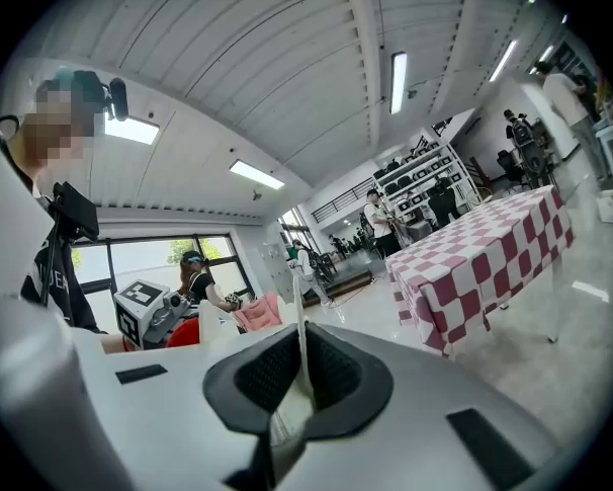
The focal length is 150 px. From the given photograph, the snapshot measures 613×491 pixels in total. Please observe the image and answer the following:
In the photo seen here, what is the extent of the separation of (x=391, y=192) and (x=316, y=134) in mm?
1981

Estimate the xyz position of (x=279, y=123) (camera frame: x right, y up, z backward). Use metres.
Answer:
(-0.384, 1.796, -1.880)

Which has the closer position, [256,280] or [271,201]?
[256,280]

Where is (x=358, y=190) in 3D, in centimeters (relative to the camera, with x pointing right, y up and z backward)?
(202.7, 212.9, -561.7)

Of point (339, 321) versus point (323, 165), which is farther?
point (323, 165)

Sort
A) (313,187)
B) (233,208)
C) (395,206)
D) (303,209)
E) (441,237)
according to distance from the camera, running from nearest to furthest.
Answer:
(441,237) → (395,206) → (233,208) → (313,187) → (303,209)

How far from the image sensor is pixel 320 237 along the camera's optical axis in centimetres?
604.8

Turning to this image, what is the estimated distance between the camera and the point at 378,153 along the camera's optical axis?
11.480ft

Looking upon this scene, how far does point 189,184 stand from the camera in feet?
6.74

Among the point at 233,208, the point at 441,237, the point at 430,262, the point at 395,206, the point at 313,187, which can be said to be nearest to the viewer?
the point at 430,262

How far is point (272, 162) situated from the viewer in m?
2.42

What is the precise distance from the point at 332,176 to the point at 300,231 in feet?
8.33

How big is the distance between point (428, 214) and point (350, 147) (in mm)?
2922

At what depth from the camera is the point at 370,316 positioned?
1941 millimetres

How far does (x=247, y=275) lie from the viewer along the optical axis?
3.69 m

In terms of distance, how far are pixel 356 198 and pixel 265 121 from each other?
460.3 cm

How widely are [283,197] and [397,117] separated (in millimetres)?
3608

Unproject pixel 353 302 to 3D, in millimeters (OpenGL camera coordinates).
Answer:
(904, -1082, -2754)

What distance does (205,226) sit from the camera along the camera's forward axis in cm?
300.2

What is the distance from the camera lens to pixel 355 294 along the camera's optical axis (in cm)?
309.2

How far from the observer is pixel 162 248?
2.27 meters

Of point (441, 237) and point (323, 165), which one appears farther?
point (323, 165)

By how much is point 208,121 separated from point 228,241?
9.827 feet
